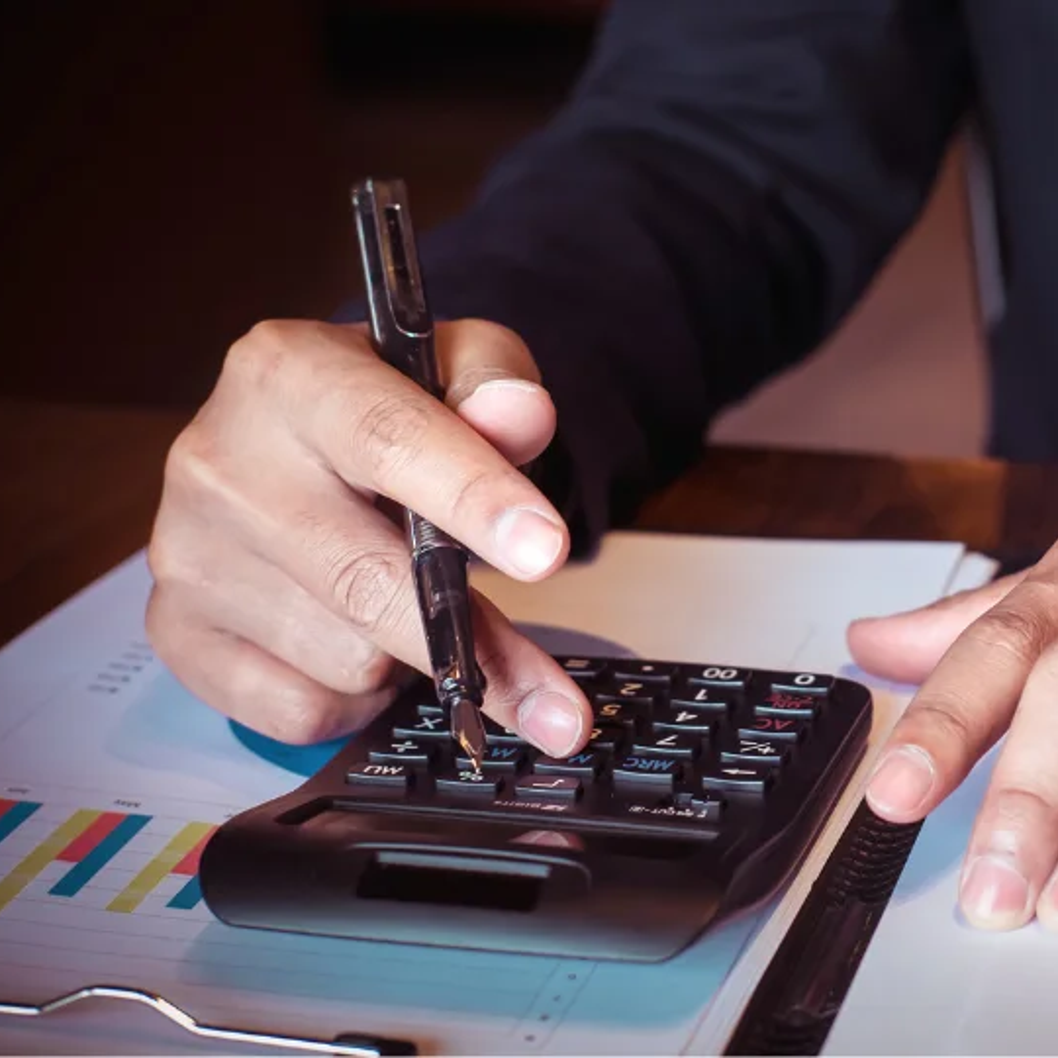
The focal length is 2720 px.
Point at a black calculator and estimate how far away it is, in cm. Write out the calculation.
Pixel: (557, 823)
Endpoints: (204, 888), (863, 753)
Span in pixels = sqrt((863 - 204)^2 + (888 - 753)^2) = 673 px
Real span ≈ 12.6 cm
Depth = focal length * real span / span in pixels = 2720 * 12.6 / 673 = 50.9 cm
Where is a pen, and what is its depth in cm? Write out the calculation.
Pixel: (426, 539)
Endpoints: (379, 181), (473, 769)
Span in pixels = sqrt((473 - 379)^2 + (769 - 181)^2) = 595 px
Real span ≈ 12.2 cm
Depth = focal length * real span / span in pixels = 2720 * 12.2 / 595 = 55.8 cm
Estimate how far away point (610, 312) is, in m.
0.72
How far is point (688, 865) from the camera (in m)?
0.49
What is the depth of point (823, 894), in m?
0.51
